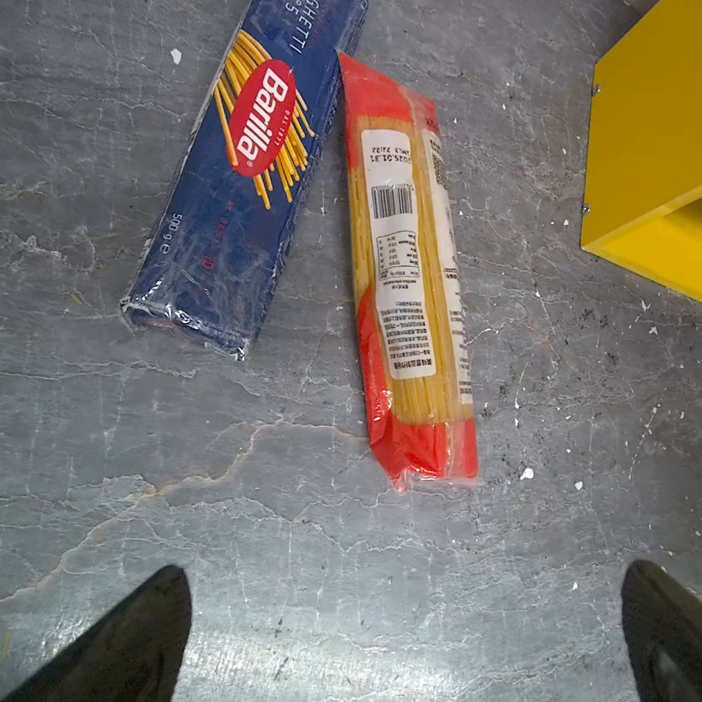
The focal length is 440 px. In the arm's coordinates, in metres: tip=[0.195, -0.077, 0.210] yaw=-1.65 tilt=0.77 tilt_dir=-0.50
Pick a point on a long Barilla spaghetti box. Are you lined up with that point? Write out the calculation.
Long Barilla spaghetti box: pixel (208, 275)
Where the gripper would land if lowered straight down: (283, 500)
Error right in the picture ≈ -0.052 m
Error up in the picture ≈ 0.120 m
Picture right, in the arm's axes = (cos(yaw), sin(yaw)) = (cos(-1.65), sin(-1.65)) = (-0.079, -0.997)
Picture up, in the arm's axes = (-sin(yaw), cos(yaw)) = (0.997, -0.079)
Move = error right × picture right + error up × picture up = -0.052 × (-0.079, -0.997) + 0.120 × (0.997, -0.079) = (0.124, 0.042) m
New position = tip + move = (0.195, -0.077) + (0.124, 0.042) = (0.319, -0.035) m
Length of the move = √(0.124² + 0.042²) = 0.131 m
Lined up (within 0.02 m)? 0.131 ≥ 0.02, so no
